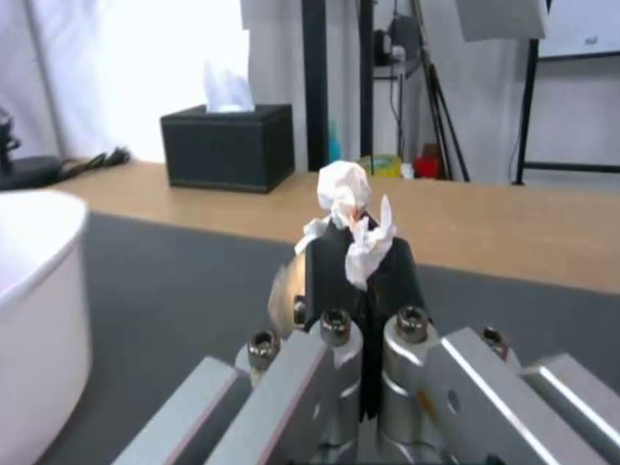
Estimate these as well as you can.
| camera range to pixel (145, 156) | 80.3 cm |
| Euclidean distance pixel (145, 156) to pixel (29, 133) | 32.3 cm |
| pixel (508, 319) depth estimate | 31.3 cm |
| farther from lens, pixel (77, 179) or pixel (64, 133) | Pixel (64, 133) |
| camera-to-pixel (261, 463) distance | 5.8 cm |
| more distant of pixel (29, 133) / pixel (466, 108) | Pixel (466, 108) |
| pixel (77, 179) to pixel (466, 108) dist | 242.4 cm |
